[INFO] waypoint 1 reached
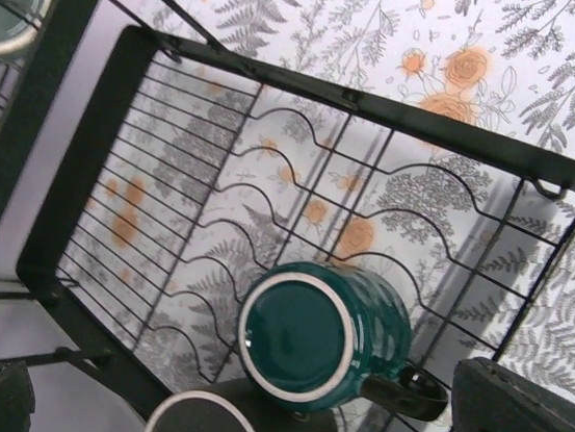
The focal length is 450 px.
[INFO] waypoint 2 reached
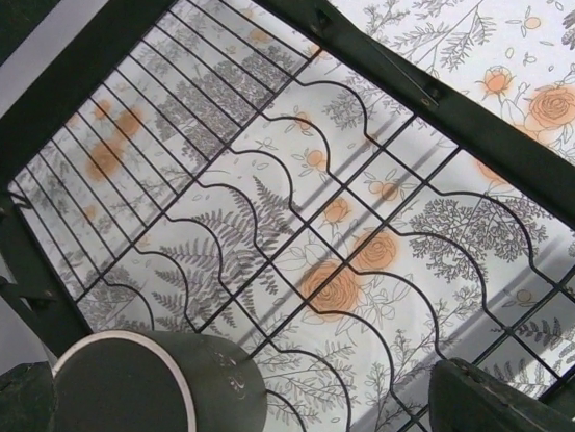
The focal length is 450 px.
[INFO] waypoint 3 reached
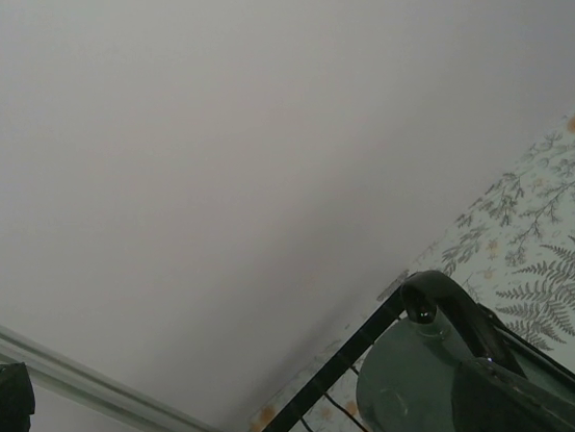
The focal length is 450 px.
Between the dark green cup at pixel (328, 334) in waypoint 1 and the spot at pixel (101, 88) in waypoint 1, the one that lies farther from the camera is the spot at pixel (101, 88) in waypoint 1.
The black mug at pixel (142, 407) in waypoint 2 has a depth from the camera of 7.3 inches.
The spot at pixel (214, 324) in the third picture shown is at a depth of 22.7 inches.
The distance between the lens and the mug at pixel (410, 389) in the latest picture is 9.0 inches.
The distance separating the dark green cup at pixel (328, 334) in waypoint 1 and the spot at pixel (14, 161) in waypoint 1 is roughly 6.9 inches.
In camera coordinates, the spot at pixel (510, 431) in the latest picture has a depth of 3.1 inches.
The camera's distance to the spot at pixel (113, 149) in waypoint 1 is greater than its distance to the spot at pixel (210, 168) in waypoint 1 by 2.6 inches.
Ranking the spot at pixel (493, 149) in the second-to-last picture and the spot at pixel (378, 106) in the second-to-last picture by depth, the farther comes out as the spot at pixel (378, 106) in the second-to-last picture.
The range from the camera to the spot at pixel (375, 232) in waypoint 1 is 14.0 inches.
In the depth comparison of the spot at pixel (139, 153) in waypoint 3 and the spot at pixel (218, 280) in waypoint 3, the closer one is the spot at pixel (139, 153) in waypoint 3.
